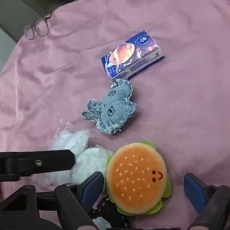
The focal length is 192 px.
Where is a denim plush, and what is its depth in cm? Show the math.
Pixel: (112, 110)
Edge pixels: (96, 126), (129, 82)
Apparent span = √((129 − 96)² + (126 − 82)²) = 55 px
True span ≈ 6.1 cm
Depth = focal length × true span ÷ apparent span = 192 × 6.1 ÷ 55 = 21.3 cm
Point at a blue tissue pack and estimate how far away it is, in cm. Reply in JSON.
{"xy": [131, 57], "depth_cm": 21.9}
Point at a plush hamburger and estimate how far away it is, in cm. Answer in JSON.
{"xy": [138, 178], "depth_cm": 14.2}
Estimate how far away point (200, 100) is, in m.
0.182
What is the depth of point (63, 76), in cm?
29.3
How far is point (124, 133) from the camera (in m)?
0.199
